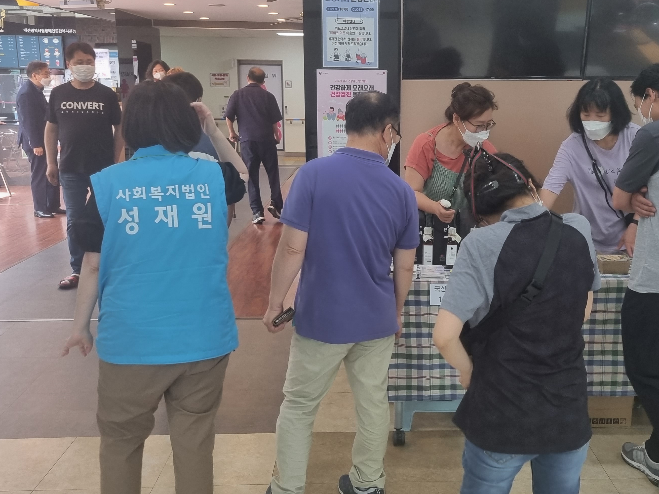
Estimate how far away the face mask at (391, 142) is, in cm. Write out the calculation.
Edge pixels: (390, 124), (388, 164)
Real size ≈ 14.2 cm
Size in the image = √((390 - 388)² + (164 - 124)²) = 40 px
Focal length ≈ 760 px
Depth = focal length × real size / size in the image = 760 × 14.2 / 40 = 269.8 cm
